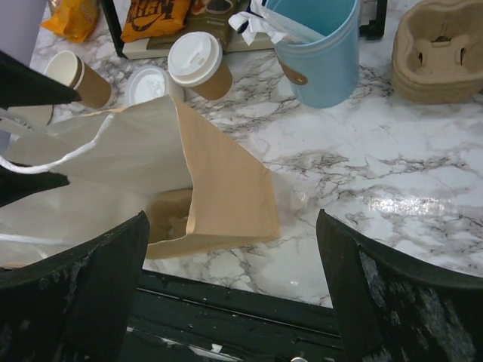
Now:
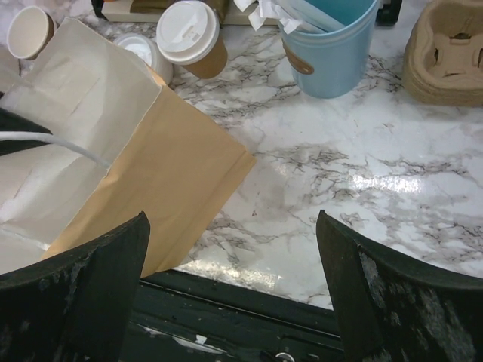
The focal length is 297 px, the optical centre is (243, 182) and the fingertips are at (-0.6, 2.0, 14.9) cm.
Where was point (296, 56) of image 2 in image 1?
[290, 68]
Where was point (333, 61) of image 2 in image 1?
[323, 69]
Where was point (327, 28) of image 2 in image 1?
[314, 40]
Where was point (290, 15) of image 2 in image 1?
[277, 29]
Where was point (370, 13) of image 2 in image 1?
[351, 21]
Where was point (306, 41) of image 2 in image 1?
[295, 52]
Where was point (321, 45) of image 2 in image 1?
[309, 54]
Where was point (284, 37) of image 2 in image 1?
[277, 53]
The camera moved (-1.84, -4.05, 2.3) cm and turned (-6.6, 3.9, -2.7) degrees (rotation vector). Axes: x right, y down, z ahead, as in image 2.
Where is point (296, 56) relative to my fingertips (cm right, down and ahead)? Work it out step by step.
Match in image 1: (290, 68)
Lens distortion: small
Without the rotation = (290, 68) rotated by (6.6, -3.9, 2.7) degrees = (278, 30)
Disparity in y = 30 - 56 = -26 px
Pixels from centre = 30 - 182 = -152 px
Depth = (focal length * move down - pixels from centre * move ahead) / disparity = (297 * (-4.05) - (-152) * 2.3) / (-26) = (-1202.85 - (-349.6)) / (-26) = -853.25 / (-26) = 32.8 cm
Right of the camera = (x - centre x) * depth / focal length = (296 - 243) * 32.8 / 297 = 5.9 cm
Down from the camera = (y - centre y) * depth / focal length = (56 - 182) * 32.8 / 297 = -13.9 cm
Offset = (right, down, depth) - fingertips = (5.9, -13.9, 32.8) - (-0.6, 2.0, 14.9) = (6.5, -15.9, 17.9) cm
Between the fingers? no
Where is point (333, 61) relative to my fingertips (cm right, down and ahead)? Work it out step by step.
Match in image 1: (323, 69)
Lens distortion: small
Without the rotation = (323, 69) rotated by (6.6, -3.9, 2.7) degrees = (311, 34)
Disparity in y = 34 - 61 = -27 px
Pixels from centre = 34 - 182 = -148 px
Depth = (focal length * move down - pixels from centre * move ahead) / disparity = (297 * (-4.05) - (-148) * 2.3) / (-27) = (-1202.85 - (-340.4)) / (-27) = -862.45 / (-27) = 31.9 cm
Right of the camera = (x - centre x) * depth / focal length = (333 - 243) * 31.9 / 297 = 9.7 cm
Down from the camera = (y - centre y) * depth / focal length = (61 - 182) * 31.9 / 297 = -13.0 cm
Offset = (right, down, depth) - fingertips = (9.7, -13.0, 31.9) - (-0.6, 2.0, 14.9) = (10.3, -15.0, 17.0) cm
Between the fingers? no
